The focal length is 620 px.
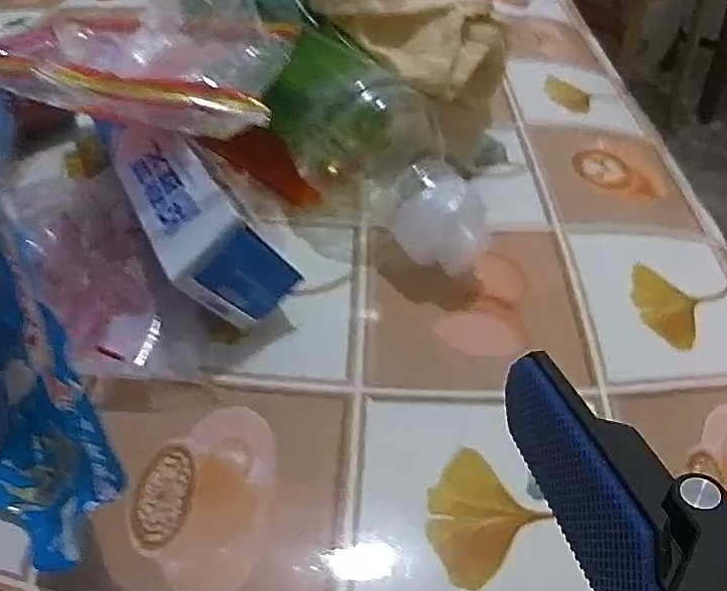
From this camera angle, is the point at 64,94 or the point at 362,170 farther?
the point at 362,170

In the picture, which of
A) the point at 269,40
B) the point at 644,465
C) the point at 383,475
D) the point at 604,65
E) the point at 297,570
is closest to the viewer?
the point at 644,465

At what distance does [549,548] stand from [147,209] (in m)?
0.194

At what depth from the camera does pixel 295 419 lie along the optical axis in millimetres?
222

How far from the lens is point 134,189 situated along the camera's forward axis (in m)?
0.239

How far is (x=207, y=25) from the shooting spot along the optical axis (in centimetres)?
24.9

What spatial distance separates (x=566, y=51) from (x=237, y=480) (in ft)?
1.333

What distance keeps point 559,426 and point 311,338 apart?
0.164m

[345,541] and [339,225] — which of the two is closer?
[345,541]

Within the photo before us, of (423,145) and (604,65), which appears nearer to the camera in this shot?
(423,145)

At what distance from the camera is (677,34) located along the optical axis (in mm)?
1311

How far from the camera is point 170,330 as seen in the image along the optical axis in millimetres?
232

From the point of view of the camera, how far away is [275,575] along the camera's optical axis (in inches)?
7.17

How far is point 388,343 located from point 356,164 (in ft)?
0.274

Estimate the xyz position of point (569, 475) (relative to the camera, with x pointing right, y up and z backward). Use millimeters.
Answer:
(33, -29, -90)

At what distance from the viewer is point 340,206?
1.005 feet

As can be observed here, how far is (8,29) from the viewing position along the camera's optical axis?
456 mm

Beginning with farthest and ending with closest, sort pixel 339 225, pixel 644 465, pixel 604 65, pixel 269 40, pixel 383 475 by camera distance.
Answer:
1. pixel 604 65
2. pixel 339 225
3. pixel 269 40
4. pixel 383 475
5. pixel 644 465

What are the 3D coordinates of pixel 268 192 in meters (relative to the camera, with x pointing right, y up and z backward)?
(-0.048, 0.052, -0.311)

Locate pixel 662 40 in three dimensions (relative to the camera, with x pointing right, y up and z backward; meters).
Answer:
(0.778, 0.593, -1.334)

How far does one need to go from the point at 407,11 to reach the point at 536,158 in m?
0.113

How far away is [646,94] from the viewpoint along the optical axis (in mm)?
1355

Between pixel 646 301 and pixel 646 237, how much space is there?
0.153ft
